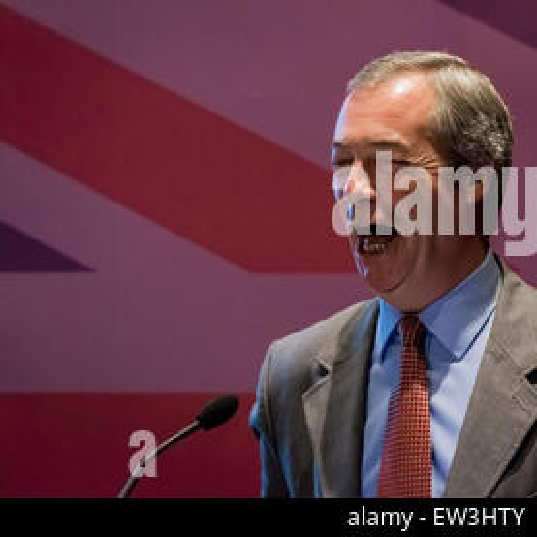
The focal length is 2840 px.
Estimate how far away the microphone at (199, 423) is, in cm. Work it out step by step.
Opposite edges: (117, 495), (239, 399)
Actual size across the line of sight: about 15.8 cm
Size in pixels = sqrt((239 - 117)^2 + (495 - 399)^2) = 155 px
Distance from the camera = focal length * actual size / size in pixels = 2840 * 15.8 / 155 = 289.5 cm
